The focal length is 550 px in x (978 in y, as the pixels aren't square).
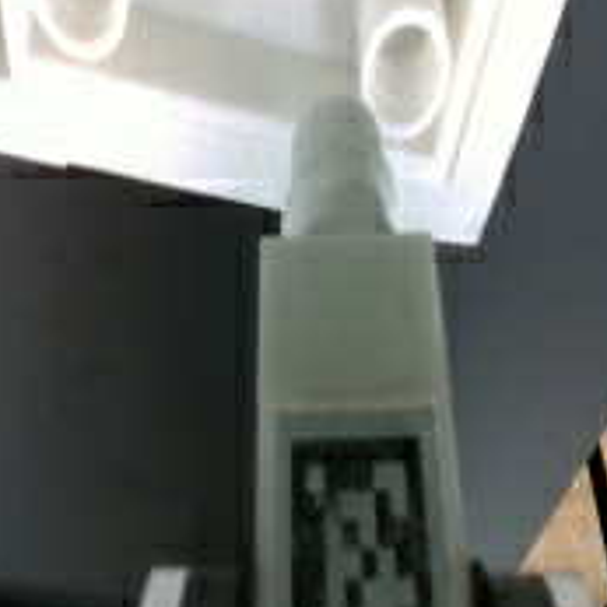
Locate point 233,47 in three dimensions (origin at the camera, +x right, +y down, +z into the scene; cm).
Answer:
(-2.8, -5.7, 22.1)

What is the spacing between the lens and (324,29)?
22.3cm

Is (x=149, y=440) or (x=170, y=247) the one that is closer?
(x=170, y=247)

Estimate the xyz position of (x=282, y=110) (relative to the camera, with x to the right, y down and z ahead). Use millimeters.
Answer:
(-8, -42, 213)

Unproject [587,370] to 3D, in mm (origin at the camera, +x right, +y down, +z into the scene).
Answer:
(172, 23, 329)

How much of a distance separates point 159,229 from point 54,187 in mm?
48

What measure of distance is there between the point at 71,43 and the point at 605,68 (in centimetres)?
21.5

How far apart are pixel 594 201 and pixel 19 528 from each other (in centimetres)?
38.8

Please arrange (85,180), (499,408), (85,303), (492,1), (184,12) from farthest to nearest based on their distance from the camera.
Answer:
(499,408), (85,303), (85,180), (184,12), (492,1)

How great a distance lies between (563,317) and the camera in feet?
1.01

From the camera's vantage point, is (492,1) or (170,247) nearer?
(492,1)

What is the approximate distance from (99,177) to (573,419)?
0.29m

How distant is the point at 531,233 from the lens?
0.917 feet

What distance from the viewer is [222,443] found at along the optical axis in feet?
1.18

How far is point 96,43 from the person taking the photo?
7.79 inches

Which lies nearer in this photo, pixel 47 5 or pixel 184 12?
pixel 47 5

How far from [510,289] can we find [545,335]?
35mm

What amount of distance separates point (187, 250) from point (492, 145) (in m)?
0.15

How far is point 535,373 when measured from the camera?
1.085 ft

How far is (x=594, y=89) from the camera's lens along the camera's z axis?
0.24 metres

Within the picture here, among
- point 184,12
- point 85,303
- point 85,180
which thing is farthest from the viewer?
point 85,303

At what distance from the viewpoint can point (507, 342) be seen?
1.039 feet

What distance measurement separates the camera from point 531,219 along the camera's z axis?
27.5 cm
